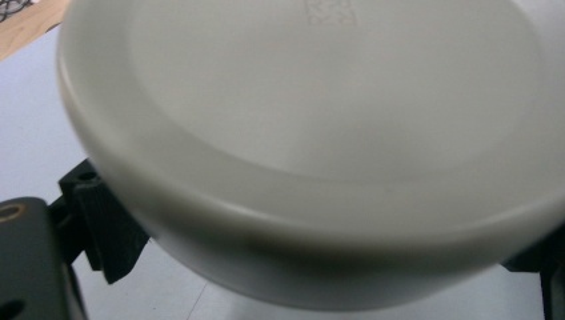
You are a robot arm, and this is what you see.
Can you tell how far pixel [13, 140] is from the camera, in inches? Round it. 9 in
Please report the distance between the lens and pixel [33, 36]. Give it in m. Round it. 0.34 m
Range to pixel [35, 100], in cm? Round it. 26 cm
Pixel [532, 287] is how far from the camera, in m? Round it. 0.19 m
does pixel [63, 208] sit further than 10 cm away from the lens Nope
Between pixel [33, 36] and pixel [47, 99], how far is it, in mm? 137 mm
